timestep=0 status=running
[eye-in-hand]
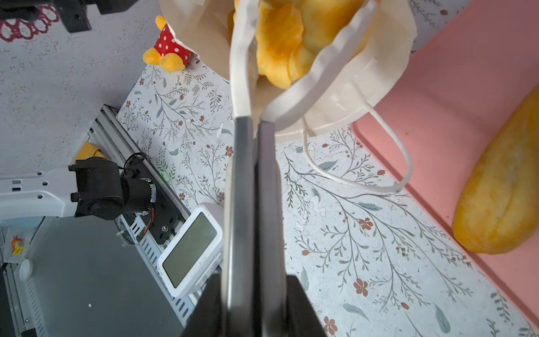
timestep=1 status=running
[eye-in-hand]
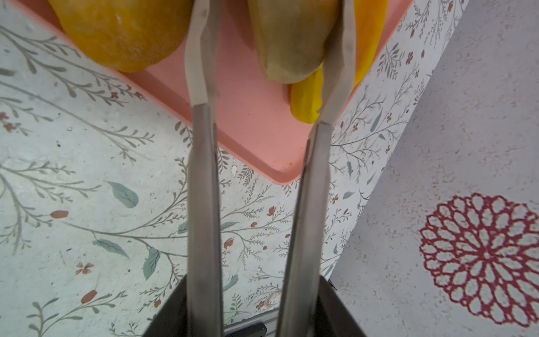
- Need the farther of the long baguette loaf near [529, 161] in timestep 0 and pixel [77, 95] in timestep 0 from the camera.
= pixel [77, 95] in timestep 0
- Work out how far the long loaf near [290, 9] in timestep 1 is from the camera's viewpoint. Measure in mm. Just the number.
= 104
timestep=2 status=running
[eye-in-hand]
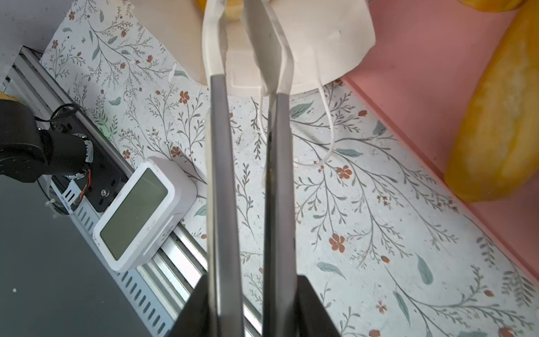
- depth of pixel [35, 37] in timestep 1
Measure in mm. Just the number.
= 102
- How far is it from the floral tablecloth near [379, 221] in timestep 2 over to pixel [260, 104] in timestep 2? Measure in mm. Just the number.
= 189
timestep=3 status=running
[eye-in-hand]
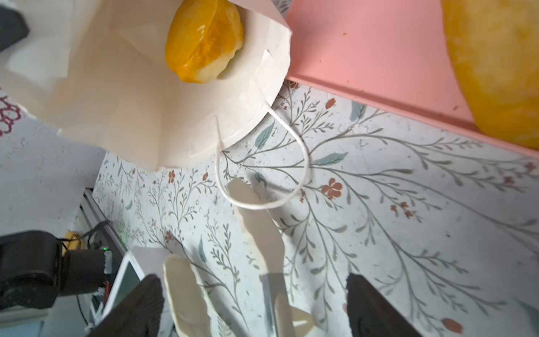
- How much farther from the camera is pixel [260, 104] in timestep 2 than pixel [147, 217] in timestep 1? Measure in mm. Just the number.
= 134
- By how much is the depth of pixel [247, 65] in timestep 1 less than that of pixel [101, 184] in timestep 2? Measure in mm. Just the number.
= 194
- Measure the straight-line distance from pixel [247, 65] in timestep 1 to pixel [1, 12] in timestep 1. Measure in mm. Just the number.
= 129
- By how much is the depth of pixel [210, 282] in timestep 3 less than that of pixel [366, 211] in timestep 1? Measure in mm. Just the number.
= 264
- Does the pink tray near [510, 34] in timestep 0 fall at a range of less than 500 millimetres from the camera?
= Yes
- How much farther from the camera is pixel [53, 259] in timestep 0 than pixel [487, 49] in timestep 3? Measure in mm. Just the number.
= 502
